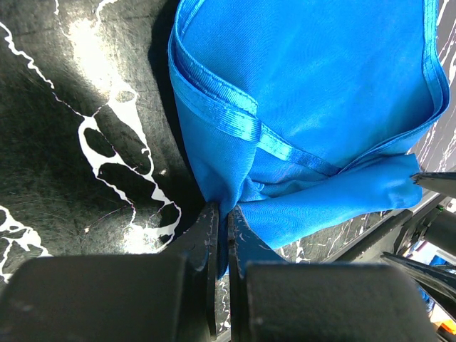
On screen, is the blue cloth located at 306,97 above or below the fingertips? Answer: above
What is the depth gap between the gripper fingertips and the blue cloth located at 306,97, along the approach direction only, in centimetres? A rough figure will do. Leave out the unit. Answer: 6
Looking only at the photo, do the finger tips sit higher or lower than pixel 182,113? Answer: lower
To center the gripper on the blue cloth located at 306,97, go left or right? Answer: right
